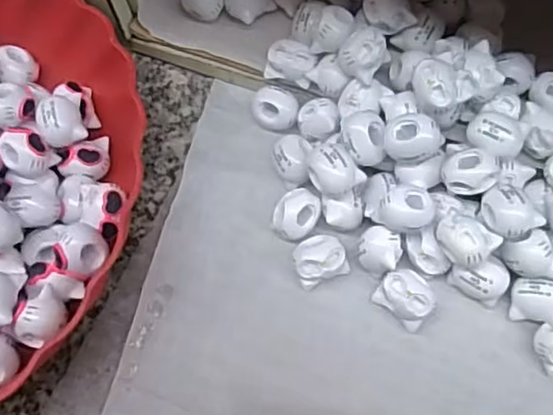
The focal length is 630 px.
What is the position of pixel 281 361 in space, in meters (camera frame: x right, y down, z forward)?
(0.003, 0.070, 0.292)

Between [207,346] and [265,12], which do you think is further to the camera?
[265,12]

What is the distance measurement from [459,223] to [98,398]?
181mm

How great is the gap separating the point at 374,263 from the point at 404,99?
79mm

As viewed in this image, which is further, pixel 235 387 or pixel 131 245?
pixel 131 245

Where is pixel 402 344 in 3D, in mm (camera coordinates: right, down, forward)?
(58, 62, 289)

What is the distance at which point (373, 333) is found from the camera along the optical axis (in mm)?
293

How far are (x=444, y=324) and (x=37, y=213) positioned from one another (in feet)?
0.64

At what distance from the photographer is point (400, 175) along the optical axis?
0.978 ft

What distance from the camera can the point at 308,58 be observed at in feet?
1.04

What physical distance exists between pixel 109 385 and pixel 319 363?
96mm

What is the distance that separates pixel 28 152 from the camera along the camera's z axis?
11.89 inches

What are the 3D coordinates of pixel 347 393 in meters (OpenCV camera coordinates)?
(0.032, 0.083, 0.286)

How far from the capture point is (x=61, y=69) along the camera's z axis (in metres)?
0.36

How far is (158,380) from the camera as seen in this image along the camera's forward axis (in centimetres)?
29.3

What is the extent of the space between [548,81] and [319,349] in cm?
17.1

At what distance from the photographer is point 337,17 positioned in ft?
1.01

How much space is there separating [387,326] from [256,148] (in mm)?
116

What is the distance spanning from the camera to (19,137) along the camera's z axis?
30.1 cm

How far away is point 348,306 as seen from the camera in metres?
0.30

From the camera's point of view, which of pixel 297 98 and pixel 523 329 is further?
pixel 297 98
